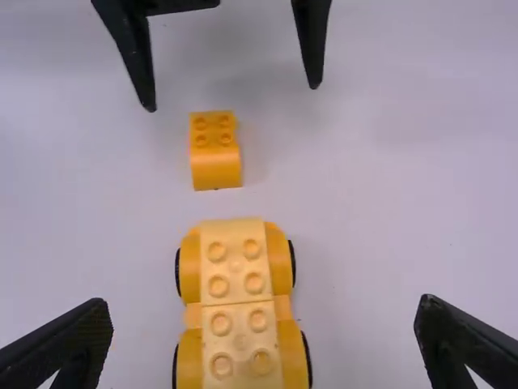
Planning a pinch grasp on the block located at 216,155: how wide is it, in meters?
0.032 meters.
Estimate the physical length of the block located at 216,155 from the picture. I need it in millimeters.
55 millimeters.
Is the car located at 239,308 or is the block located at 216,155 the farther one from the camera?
The block.
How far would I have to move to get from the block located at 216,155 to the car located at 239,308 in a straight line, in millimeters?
101 millimeters.
